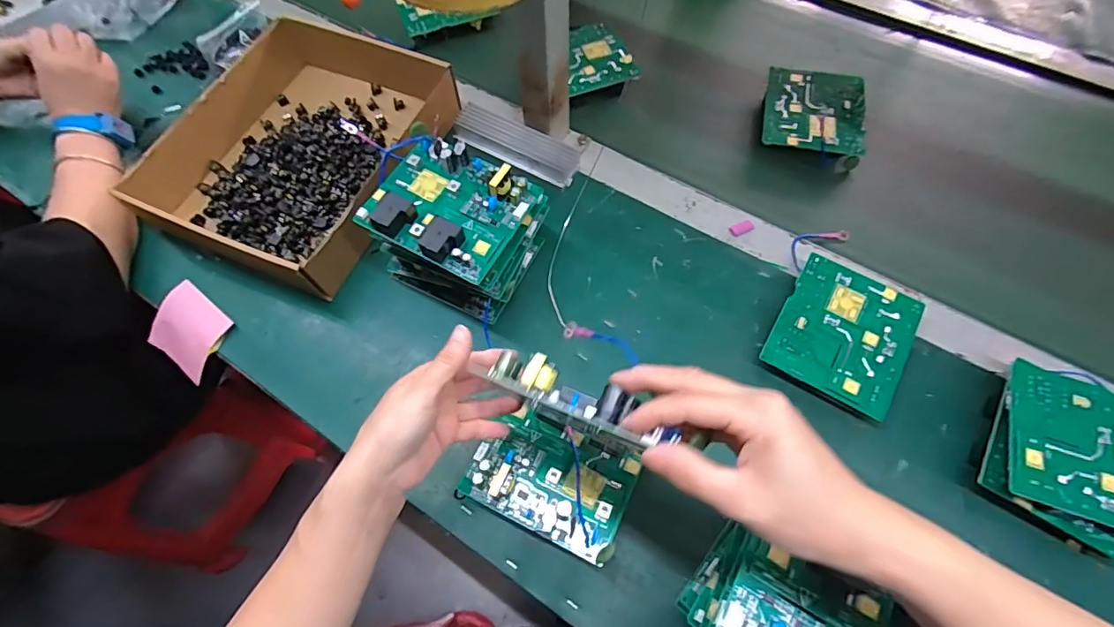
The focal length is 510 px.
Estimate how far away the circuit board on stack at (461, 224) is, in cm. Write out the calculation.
Opposite edges: (388, 176), (527, 245)
Real span ≈ 13.9 cm
Span in pixels = √((527 − 388)² + (245 − 176)²) = 155 px
Depth = focal length × real span / span in pixels = 510 × 13.9 / 155 = 45.7 cm
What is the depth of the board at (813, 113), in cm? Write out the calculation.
Opposite edges: (837, 74), (837, 173)
Real span ≈ 12.2 cm
Span in pixels = 173 − 74 = 99 px
Depth = focal length × real span / span in pixels = 510 × 12.2 / 99 = 62.8 cm
